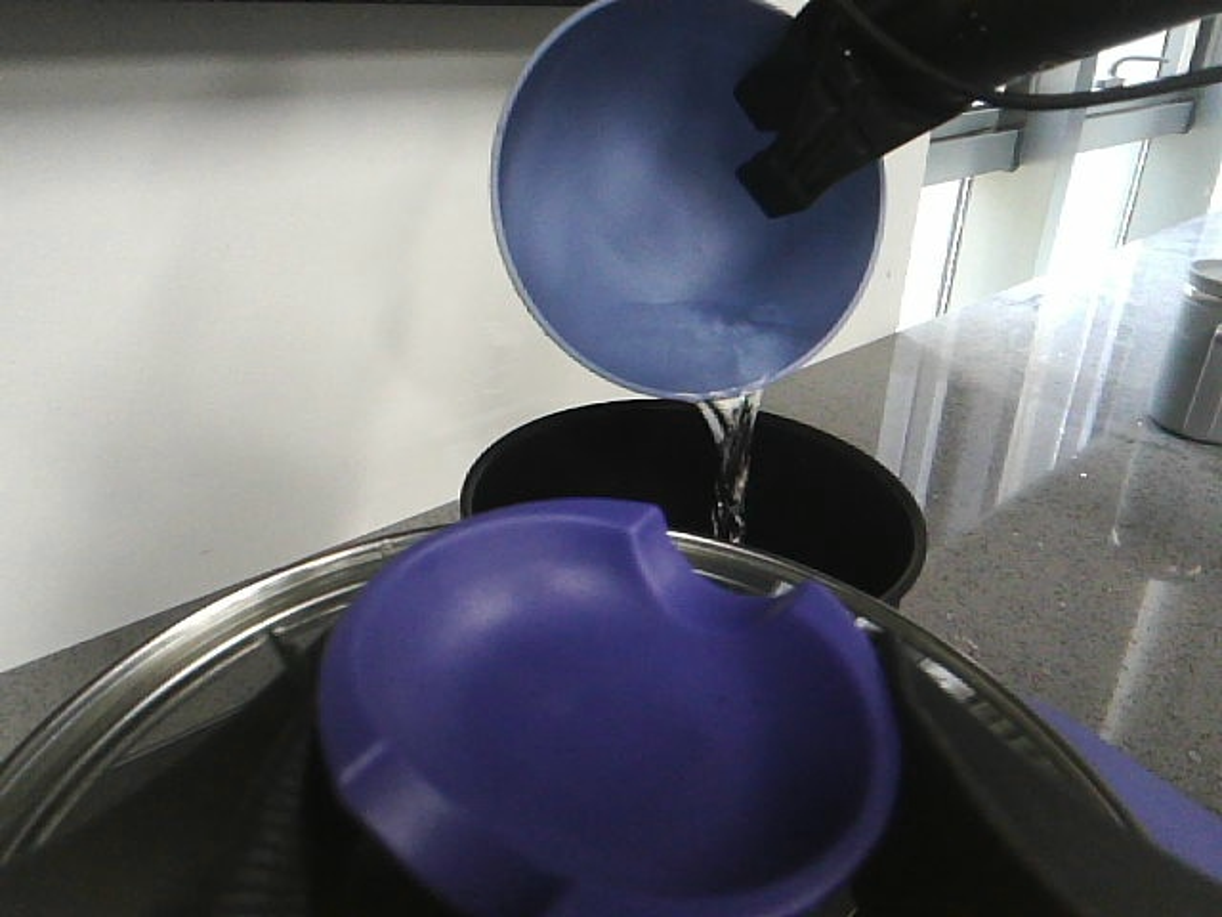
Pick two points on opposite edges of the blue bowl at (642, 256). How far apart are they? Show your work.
True size: about 14.3 cm
Edge pixels: (493, 199), (881, 199)
Size in the image = 881 - 493 = 388 px
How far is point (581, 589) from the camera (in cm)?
10.8
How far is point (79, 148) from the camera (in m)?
0.402
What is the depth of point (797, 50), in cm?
32.2
